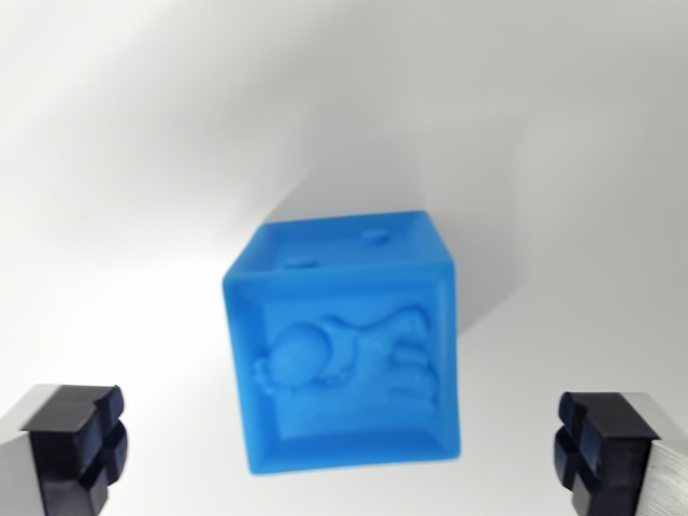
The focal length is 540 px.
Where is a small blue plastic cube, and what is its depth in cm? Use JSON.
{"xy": [342, 301], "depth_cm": 12.8}
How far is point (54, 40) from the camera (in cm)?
15.7
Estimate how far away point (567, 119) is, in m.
0.163
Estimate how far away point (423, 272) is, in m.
0.125
